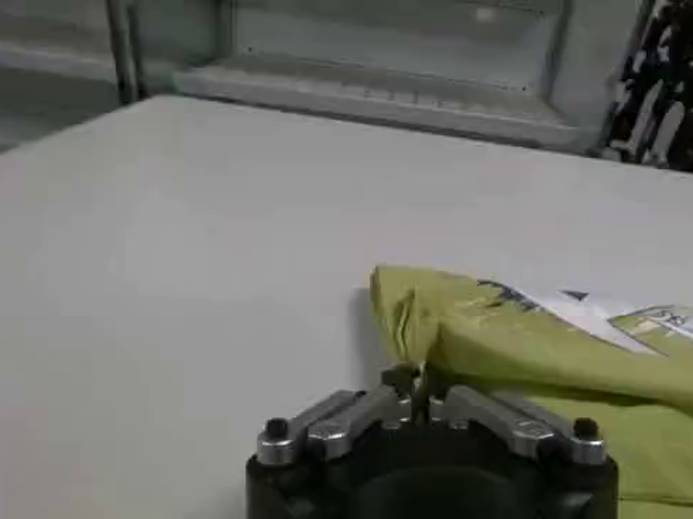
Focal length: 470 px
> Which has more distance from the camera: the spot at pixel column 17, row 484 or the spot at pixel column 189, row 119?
The spot at pixel column 189, row 119.
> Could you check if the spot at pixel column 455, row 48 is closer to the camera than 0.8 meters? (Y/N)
N.
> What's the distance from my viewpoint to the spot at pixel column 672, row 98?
1.006 meters.
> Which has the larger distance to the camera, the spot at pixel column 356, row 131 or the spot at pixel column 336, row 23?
The spot at pixel column 336, row 23.
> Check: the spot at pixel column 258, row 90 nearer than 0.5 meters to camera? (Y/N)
N.
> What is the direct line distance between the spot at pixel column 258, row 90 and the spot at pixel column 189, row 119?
0.522 meters.
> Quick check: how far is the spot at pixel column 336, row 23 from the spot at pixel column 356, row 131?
0.845 meters.
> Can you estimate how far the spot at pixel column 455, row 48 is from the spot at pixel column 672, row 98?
0.563 meters.
